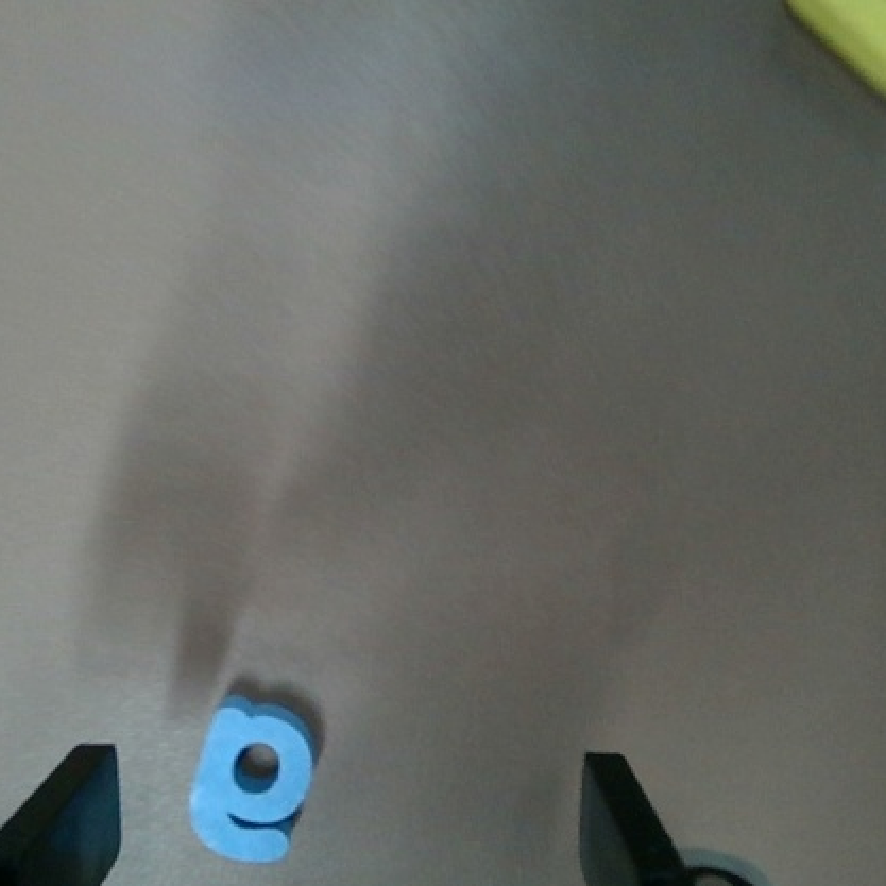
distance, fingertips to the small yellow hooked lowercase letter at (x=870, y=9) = 7.3 inches
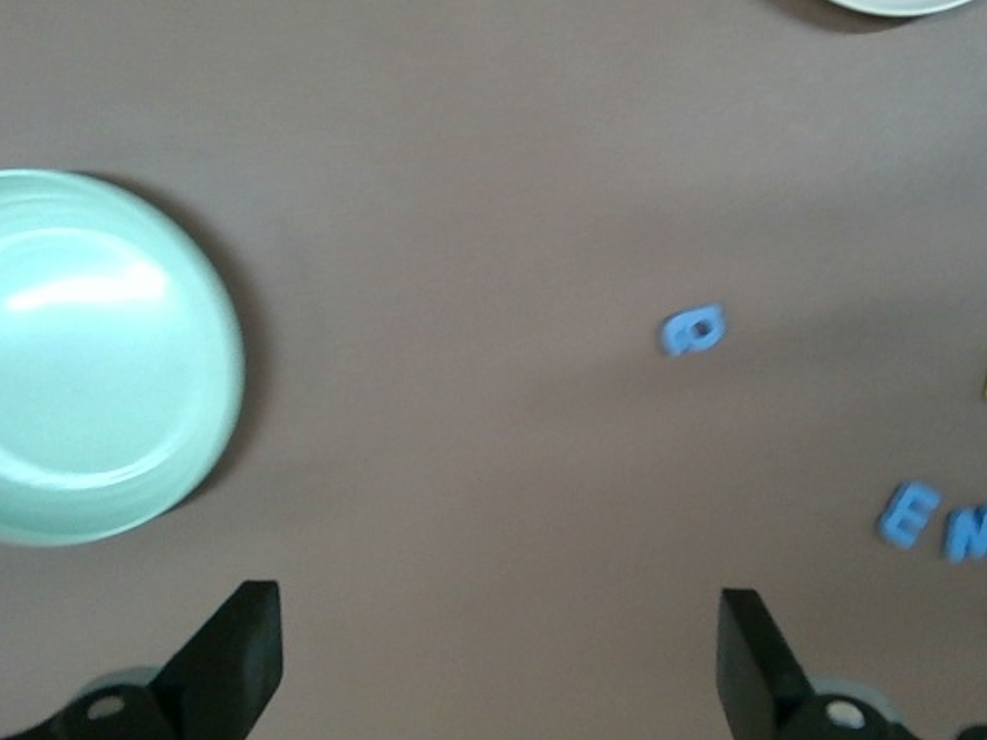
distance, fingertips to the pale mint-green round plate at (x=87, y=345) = 13.7 inches
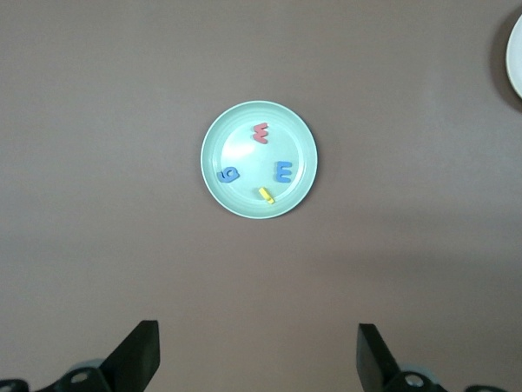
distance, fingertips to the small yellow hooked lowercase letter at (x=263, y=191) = 17.3 inches
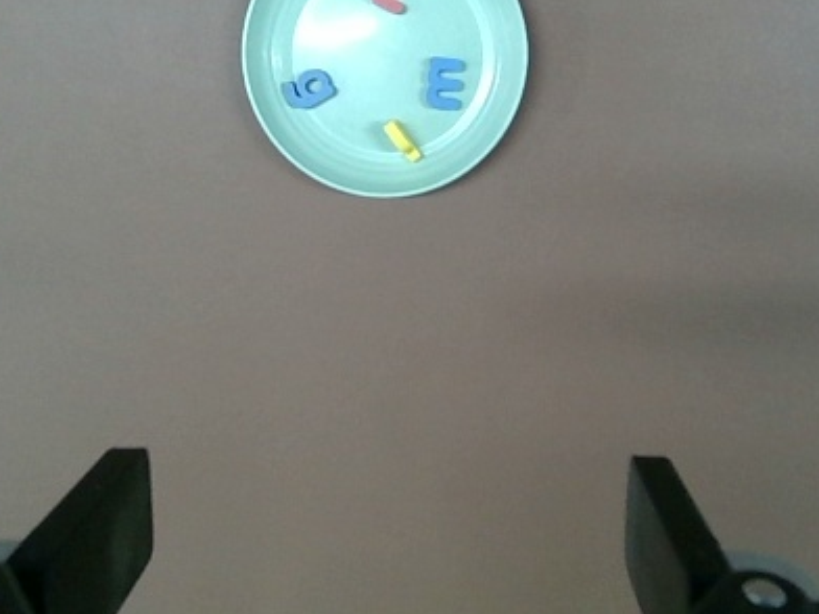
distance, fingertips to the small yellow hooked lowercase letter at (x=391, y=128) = 17.0 inches
